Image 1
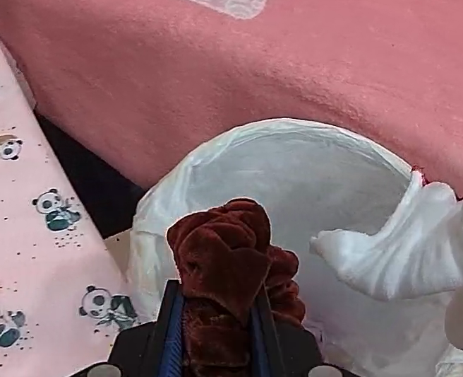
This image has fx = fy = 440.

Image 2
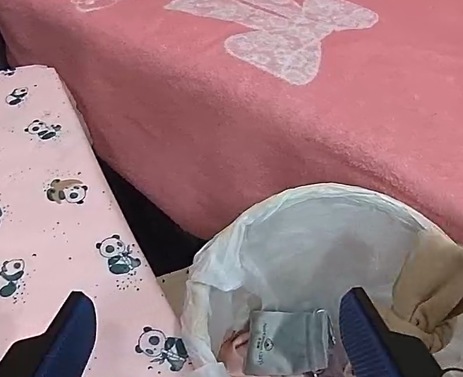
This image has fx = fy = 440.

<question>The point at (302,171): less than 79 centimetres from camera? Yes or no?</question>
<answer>Yes.</answer>
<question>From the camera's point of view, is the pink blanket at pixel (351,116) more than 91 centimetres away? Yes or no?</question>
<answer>No.</answer>
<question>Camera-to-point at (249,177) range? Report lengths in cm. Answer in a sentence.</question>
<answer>Relative to the camera, the point at (249,177) sits at a depth of 45.8 centimetres.</answer>
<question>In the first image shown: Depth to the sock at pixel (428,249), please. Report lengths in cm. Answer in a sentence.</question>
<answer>The distance between the lens and the sock at pixel (428,249) is 13.2 centimetres.</answer>
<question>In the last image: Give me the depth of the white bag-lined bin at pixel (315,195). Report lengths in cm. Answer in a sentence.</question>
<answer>Relative to the camera, the white bag-lined bin at pixel (315,195) sits at a depth of 36.4 centimetres.</answer>
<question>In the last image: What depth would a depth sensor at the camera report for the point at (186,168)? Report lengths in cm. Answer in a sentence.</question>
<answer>The image puts the point at (186,168) at a depth of 50.8 centimetres.</answer>
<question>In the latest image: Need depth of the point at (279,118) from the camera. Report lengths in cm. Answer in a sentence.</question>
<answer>The point at (279,118) is at a depth of 40.8 centimetres.</answer>
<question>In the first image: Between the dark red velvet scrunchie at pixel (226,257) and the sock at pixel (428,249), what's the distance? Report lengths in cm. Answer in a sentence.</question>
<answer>The straight-line distance between the dark red velvet scrunchie at pixel (226,257) and the sock at pixel (428,249) is 6.9 centimetres.</answer>
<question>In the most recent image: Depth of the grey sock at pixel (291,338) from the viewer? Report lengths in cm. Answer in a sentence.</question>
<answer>The grey sock at pixel (291,338) is at a depth of 46.2 centimetres.</answer>
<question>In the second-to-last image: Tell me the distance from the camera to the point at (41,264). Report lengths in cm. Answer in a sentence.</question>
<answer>The camera is separated from the point at (41,264) by 25.0 centimetres.</answer>
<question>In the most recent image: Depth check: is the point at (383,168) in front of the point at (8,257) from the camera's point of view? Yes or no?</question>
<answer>No.</answer>
